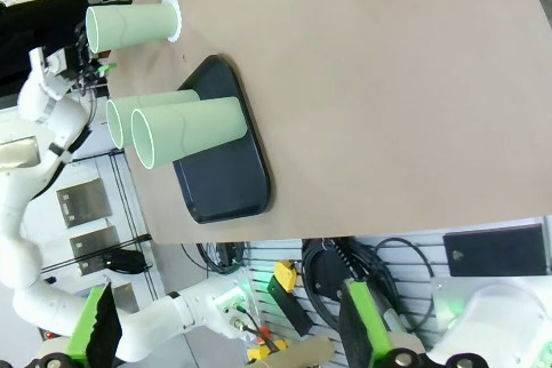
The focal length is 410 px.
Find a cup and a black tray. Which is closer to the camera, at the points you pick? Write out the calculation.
Cup: at (168, 133), depth ≈ 54.7 cm
Black tray: at (224, 180), depth ≈ 73.2 cm
Comparison: 54.7 < 73.2
Answer: cup
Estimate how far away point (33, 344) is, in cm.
381.5
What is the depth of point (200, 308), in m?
1.055
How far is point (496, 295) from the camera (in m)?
0.440
